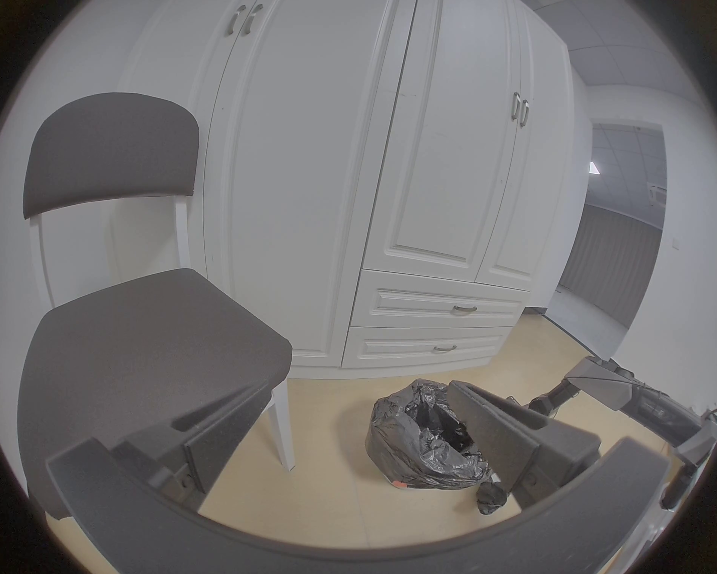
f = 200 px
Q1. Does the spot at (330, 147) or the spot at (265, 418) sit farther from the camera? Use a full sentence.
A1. Between the spot at (330, 147) and the spot at (265, 418), the more distant from the lens is the spot at (265, 418).

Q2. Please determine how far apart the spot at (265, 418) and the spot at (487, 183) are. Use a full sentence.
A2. The Euclidean distance from the spot at (265, 418) to the spot at (487, 183) measures 96.8 cm.

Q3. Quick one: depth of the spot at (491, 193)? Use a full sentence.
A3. The distance from the camera to the spot at (491, 193) is 47.7 cm.

